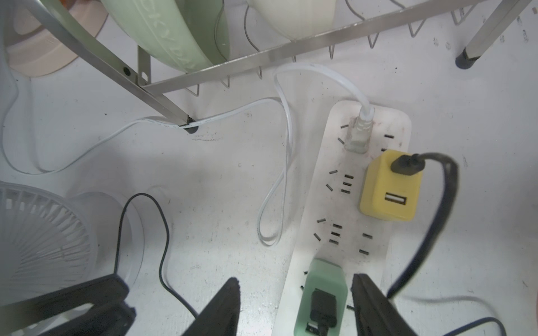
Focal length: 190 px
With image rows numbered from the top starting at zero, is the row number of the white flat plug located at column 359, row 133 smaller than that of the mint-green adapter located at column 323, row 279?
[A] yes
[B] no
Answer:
A
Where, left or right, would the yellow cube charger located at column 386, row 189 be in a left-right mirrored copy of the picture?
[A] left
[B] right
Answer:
A
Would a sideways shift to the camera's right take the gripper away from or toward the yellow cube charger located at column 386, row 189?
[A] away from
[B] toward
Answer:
B
